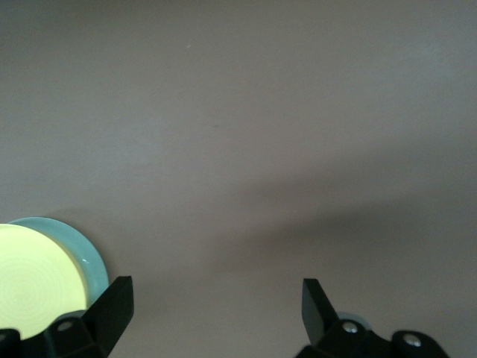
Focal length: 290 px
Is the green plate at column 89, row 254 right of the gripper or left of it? left
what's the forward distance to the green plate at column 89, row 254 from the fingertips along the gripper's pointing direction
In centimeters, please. 18.3 cm
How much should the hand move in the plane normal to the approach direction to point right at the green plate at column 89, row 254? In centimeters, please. left by 17.2 cm / down by 5.3 cm
